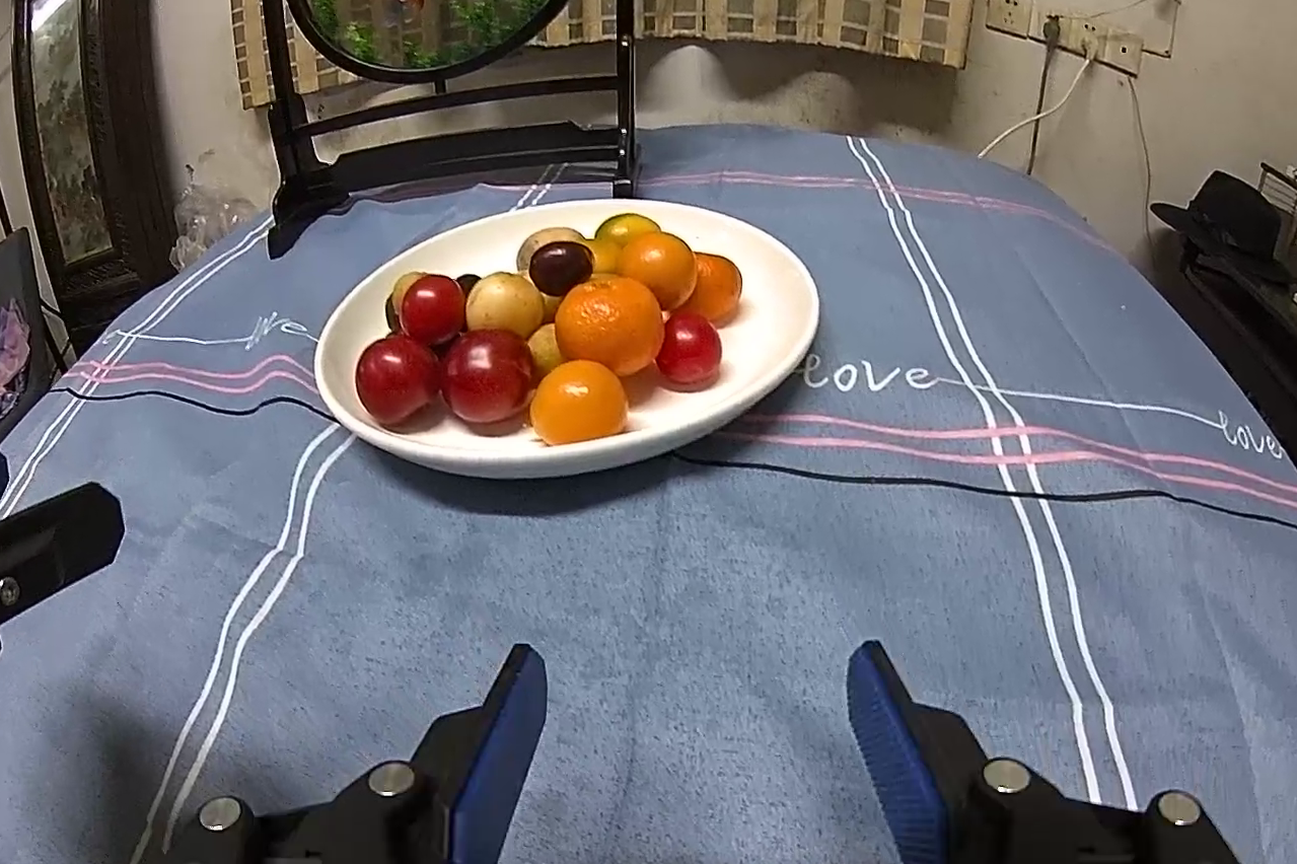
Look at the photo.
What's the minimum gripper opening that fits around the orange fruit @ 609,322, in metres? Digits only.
0.045

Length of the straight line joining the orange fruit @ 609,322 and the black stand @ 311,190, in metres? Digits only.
0.493

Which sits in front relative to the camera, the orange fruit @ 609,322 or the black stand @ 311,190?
orange fruit

